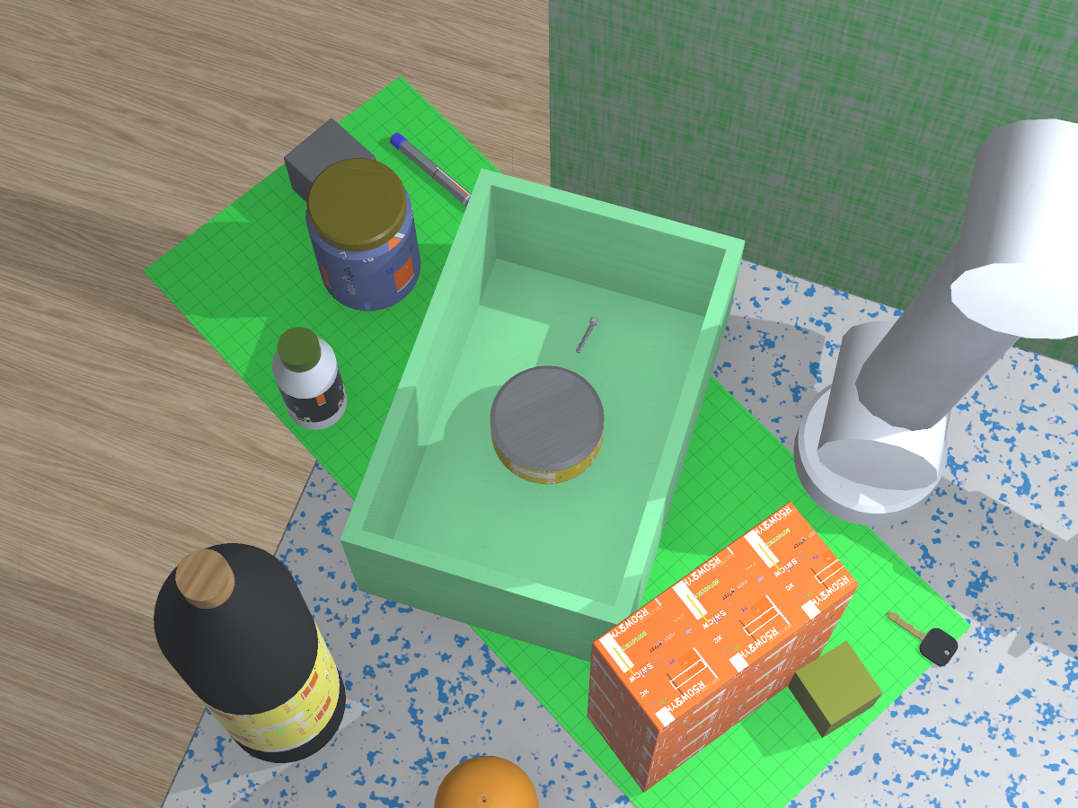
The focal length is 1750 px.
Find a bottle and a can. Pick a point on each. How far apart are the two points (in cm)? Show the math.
Bottle: at (251, 651), depth: about 101.0 cm
Can: at (547, 425), depth: about 129.1 cm
Gap in the image plane: about 21.5 cm
Depth gap = 129.1 - 101.0 = 28.1 cm
Total distance = sqrt(gap in the image plane^2 + depth gap^2) = sqrt(21.5^2 + 28.1^2) = 35.4 cm
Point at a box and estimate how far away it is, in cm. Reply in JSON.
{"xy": [715, 645], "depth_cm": 105.3}
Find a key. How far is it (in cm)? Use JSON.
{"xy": [931, 642], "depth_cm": 126.0}
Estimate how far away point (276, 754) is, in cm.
120.8
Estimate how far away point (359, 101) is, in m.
2.490
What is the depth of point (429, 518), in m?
1.301
